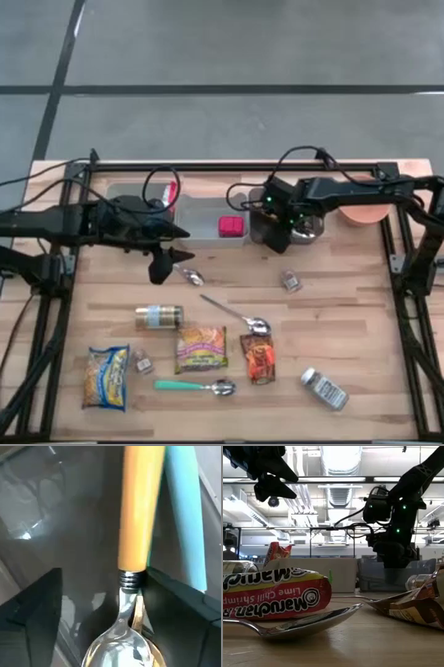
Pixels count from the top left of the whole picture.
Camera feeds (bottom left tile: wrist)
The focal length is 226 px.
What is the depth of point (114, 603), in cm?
13.1
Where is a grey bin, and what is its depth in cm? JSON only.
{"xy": [24, 508], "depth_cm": 12.5}
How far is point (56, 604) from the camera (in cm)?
8.9
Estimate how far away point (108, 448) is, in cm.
12.3
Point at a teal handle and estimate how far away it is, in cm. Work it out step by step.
Position in the image: (186, 508)
Opposite edges: (172, 508), (201, 505)
Apparent size = √((201 − 172)² + (508 − 505)²) = 29 px
Real size ≈ 1.4 cm
Distance = focal length × real size ÷ apparent size = 226 × 1.4 ÷ 29 = 10.9 cm
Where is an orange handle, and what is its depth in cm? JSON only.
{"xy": [141, 494], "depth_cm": 9.0}
